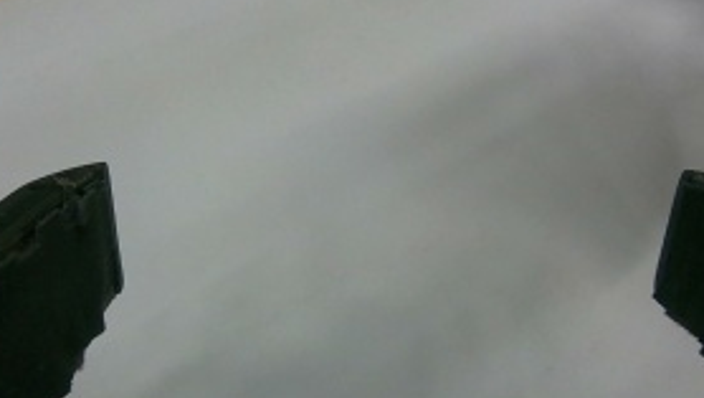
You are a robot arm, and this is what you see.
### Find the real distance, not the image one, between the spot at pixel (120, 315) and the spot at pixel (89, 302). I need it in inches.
4.8

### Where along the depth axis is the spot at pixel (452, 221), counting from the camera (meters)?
0.214

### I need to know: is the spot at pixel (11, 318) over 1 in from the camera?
Yes

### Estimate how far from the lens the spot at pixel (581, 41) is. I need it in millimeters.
283

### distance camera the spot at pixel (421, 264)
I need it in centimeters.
20.2

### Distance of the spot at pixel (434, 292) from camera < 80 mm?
No

